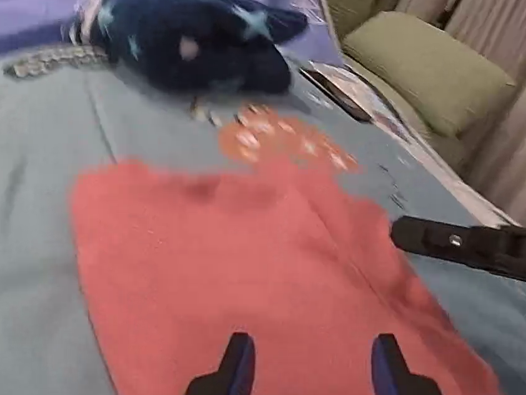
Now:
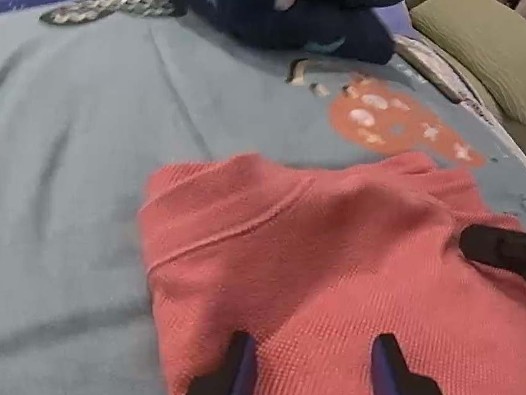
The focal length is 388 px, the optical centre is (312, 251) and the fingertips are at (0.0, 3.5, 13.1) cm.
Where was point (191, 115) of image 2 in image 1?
[114, 154]
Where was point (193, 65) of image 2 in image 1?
[118, 112]
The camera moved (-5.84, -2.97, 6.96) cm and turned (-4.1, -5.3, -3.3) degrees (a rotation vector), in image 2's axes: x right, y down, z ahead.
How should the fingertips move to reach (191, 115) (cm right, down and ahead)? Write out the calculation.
In image 1: (114, 154)
Lens distortion: too large to triangulate
Depth ≈ 20.9 cm
Right of the camera ≈ -7.1 cm
Down from the camera ≈ -8.0 cm
From the fingertips = (right, down, depth) − fingertips = (-7.1, -8.0, 20.9) − (0.0, 3.5, 13.1) = (-7.1, -11.5, 7.8) cm
If I closed now, would that point be between the fingertips? no
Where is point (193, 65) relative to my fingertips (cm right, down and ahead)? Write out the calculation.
In image 1: (118, 112)
Lens distortion: too large to triangulate
Depth ≈ 24.9 cm
Right of the camera ≈ -8.7 cm
Down from the camera ≈ -13.6 cm
From the fingertips = (right, down, depth) − fingertips = (-8.7, -13.6, 24.9) − (0.0, 3.5, 13.1) = (-8.7, -17.1, 11.8) cm
If I closed now, would that point be between the fingertips? no
